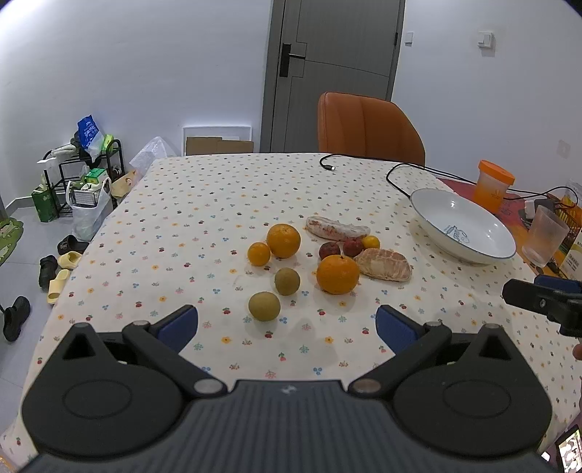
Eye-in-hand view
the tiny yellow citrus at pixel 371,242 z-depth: 13.0in
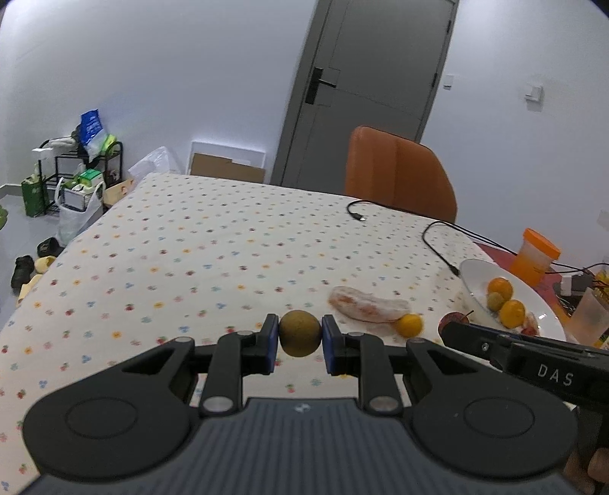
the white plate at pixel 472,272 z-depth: 14.6in
